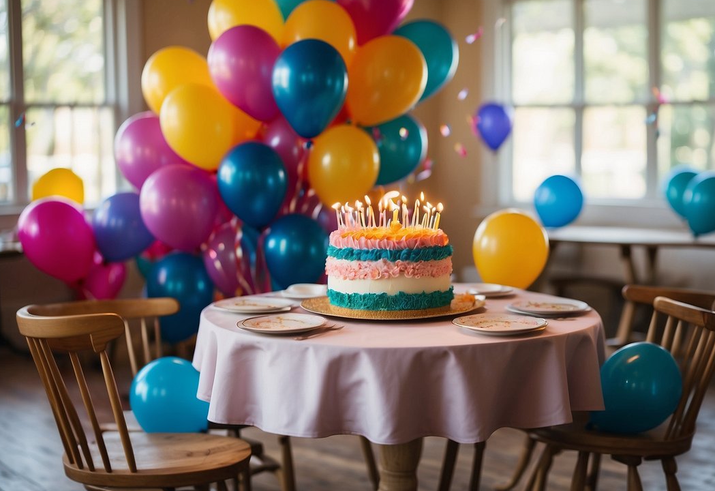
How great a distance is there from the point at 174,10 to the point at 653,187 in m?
3.39

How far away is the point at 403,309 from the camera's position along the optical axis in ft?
7.87

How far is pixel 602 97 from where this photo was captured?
6201 mm

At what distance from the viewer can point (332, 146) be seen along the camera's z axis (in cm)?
373

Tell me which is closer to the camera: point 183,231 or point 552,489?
point 552,489

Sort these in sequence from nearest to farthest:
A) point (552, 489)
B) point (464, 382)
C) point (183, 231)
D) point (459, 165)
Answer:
point (464, 382), point (552, 489), point (183, 231), point (459, 165)

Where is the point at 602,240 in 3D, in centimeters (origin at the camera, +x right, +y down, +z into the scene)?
(141, -3, 511)

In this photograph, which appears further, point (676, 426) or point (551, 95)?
point (551, 95)

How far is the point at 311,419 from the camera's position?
2090mm

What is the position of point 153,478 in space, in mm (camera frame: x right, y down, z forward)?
(-489, 557, 2147)

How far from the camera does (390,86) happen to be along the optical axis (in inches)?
147

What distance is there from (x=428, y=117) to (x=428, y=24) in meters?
2.75

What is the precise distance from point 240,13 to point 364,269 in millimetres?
1907

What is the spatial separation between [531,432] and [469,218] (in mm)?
4308

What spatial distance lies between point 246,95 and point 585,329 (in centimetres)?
195

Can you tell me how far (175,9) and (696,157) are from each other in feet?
11.6

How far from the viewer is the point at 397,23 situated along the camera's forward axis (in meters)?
4.13

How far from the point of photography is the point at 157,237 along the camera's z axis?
4.05 meters

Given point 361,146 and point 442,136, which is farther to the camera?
point 442,136

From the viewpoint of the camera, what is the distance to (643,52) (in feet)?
19.6

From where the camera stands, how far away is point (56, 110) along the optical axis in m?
5.93

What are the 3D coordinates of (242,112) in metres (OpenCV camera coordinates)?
(-0.51, -0.58, 3.95)

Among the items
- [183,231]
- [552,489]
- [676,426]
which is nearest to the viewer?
[676,426]
